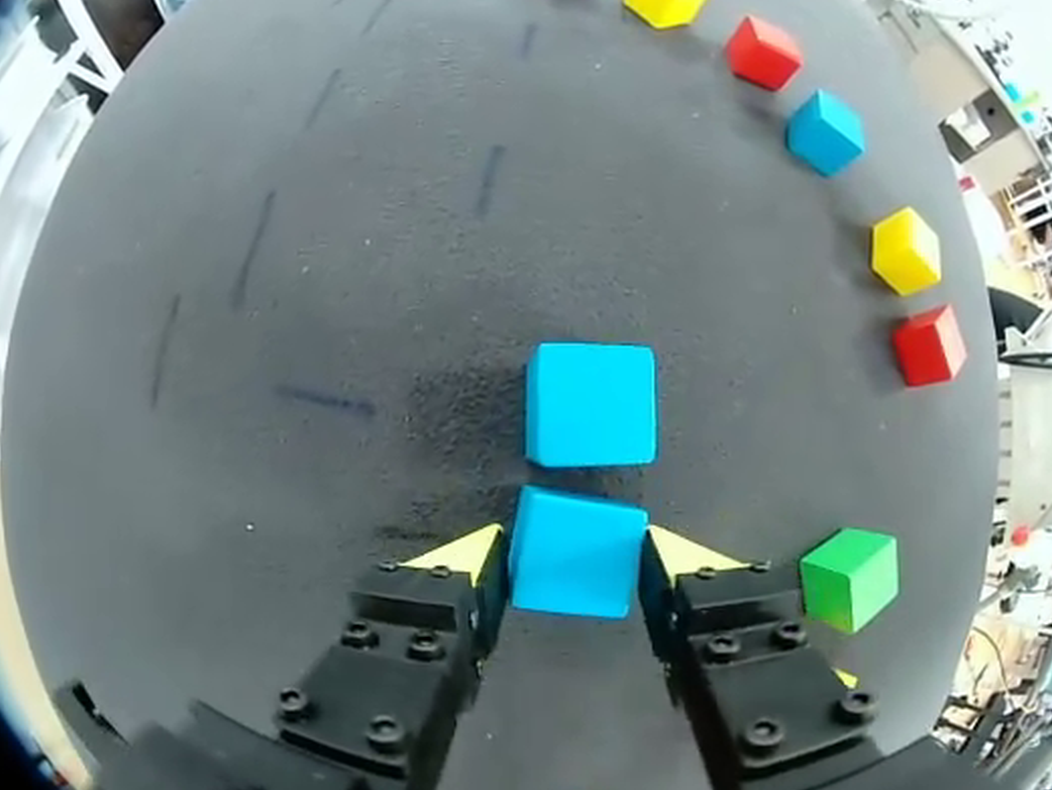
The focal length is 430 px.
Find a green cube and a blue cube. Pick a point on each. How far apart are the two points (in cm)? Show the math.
Green cube: at (851, 572), depth ~ 11.6 cm
Blue cube: at (590, 392), depth ~ 10.5 cm
Difference in the image plane ~ 11.6 cm
Depth difference = 11.6 - 10.5 = 1.1 cm
Distance = sqrt(difference in the image plane**2 + depth difference**2) = sqrt(11.6**2 + 1.1**2) = 11.7 cm
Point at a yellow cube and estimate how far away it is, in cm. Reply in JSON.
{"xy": [905, 245], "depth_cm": 15.3}
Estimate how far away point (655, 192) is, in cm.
15.4
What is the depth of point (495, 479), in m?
0.125
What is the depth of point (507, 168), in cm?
14.3
